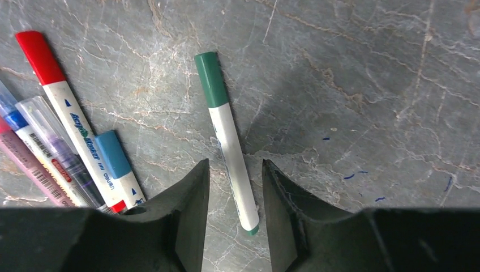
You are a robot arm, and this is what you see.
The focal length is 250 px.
1. Please estimate how far the green-capped pen seen at column 226, row 142 lies ahead of the gripper tips along its pointing axis. Give it in cm. Just the number.
1
